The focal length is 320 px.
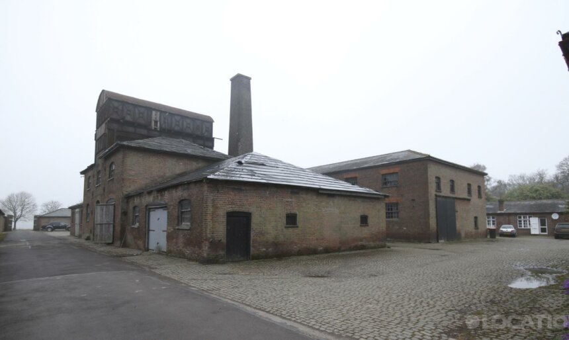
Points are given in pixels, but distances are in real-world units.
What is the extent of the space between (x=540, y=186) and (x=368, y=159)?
125 ft

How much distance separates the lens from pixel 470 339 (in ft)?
15.3

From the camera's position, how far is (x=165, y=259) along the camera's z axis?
13695 millimetres

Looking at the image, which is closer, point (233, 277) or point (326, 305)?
point (326, 305)

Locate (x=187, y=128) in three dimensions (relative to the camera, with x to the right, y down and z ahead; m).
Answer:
(-8.77, -3.74, 29.25)

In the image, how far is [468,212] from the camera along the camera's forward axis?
97.4ft

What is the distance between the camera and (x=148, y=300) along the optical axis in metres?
6.89

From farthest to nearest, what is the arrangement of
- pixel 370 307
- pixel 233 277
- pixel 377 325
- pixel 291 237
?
pixel 291 237 > pixel 233 277 > pixel 370 307 > pixel 377 325

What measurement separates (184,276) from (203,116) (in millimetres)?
23124

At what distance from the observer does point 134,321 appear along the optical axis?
5516 mm

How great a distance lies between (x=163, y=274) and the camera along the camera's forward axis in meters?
10.3

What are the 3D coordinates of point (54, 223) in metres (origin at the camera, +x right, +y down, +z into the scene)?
(-39.64, 9.18, 55.72)

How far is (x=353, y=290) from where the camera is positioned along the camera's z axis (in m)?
7.96

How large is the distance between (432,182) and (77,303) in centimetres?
2427

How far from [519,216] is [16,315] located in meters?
48.5

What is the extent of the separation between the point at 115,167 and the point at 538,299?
21.6 metres

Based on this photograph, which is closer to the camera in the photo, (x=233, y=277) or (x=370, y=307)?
(x=370, y=307)

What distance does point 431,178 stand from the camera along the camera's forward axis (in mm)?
24953

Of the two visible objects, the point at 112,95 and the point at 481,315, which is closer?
the point at 481,315

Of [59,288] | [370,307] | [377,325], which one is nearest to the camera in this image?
[377,325]

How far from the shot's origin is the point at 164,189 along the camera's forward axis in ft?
52.0

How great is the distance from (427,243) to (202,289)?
20.3m

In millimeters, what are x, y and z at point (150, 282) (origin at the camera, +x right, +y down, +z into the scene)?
(-3683, 3083, 8883)
